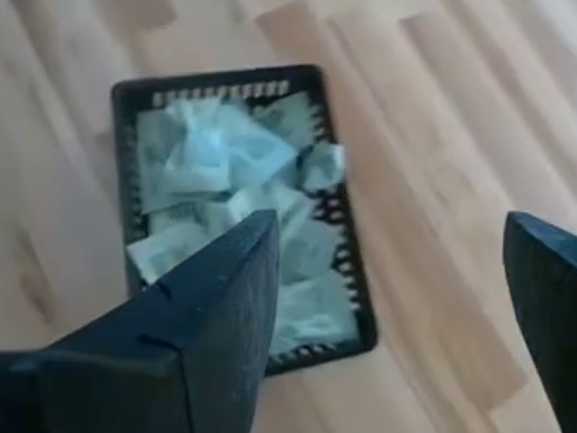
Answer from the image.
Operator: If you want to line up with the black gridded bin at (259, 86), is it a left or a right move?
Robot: left
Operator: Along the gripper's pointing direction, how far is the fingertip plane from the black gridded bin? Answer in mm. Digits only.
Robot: 206
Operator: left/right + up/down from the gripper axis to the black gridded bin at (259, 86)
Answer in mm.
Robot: 60 to the left, 28 down
